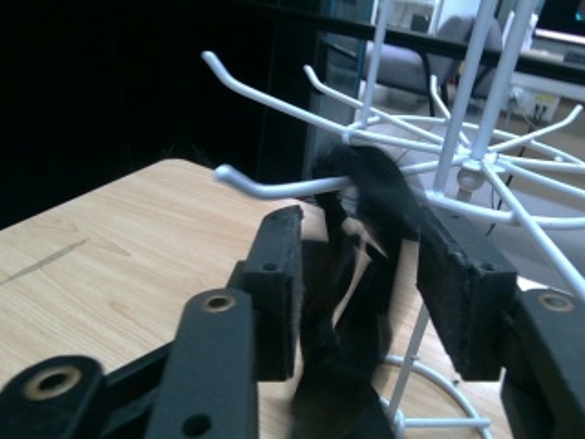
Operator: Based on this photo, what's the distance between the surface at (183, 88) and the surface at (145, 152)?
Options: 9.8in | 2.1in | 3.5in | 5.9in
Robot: 9.8in
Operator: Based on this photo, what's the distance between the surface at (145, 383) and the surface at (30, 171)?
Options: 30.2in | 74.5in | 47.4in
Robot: 47.4in
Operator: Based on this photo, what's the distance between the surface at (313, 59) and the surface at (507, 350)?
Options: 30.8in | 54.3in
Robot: 54.3in
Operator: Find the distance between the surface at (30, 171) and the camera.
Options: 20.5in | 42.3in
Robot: 42.3in
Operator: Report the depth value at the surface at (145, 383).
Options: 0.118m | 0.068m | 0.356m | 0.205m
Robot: 0.068m
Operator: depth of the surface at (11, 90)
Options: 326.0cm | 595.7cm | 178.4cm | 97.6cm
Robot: 97.6cm
